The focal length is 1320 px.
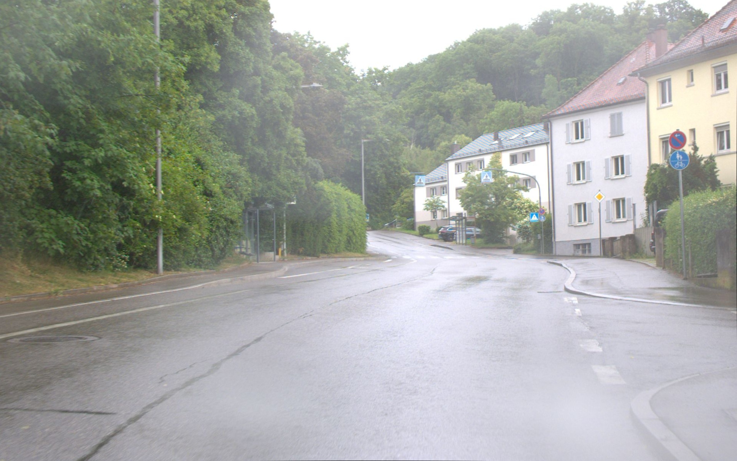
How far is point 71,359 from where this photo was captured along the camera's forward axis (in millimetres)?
13362

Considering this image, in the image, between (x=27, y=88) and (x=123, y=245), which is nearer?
(x=27, y=88)

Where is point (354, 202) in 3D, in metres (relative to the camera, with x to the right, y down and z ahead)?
(-0.69, -1.39, 78.62)

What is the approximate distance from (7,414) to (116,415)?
0.80 metres

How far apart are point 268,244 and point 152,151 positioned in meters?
27.5

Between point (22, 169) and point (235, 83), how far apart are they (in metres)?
19.1

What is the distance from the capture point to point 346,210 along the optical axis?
252ft

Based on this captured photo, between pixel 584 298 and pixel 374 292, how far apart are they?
4177 millimetres

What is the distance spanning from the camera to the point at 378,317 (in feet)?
64.0

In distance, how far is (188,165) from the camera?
32811 millimetres

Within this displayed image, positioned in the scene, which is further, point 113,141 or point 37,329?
point 113,141

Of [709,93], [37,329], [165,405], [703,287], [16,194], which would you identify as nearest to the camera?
[165,405]

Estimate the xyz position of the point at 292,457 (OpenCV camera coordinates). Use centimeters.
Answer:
(-47, 146, 835)

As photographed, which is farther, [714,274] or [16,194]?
[714,274]

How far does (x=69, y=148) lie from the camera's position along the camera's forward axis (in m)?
27.5

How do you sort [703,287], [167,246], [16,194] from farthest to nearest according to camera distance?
1. [167,246]
2. [703,287]
3. [16,194]

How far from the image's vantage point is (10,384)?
37.4ft

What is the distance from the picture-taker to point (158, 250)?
32.5 m

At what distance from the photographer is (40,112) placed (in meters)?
26.3

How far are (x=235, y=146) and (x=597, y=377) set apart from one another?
99.6 feet

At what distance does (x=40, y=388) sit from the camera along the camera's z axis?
36.8 feet

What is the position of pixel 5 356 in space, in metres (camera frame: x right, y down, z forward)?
(-3.78, 1.36, 13.80)

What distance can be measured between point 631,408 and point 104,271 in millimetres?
20324
